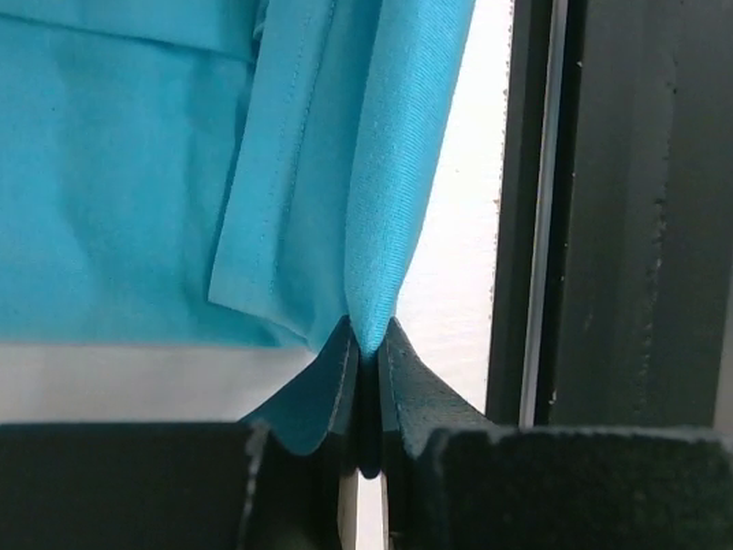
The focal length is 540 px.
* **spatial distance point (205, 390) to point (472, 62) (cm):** 16
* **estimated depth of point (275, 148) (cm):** 17
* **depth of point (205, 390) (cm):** 18
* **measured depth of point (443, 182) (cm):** 21
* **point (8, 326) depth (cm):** 16
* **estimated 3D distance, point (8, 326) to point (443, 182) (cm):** 15
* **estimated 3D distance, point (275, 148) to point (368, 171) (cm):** 5
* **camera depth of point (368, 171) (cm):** 13
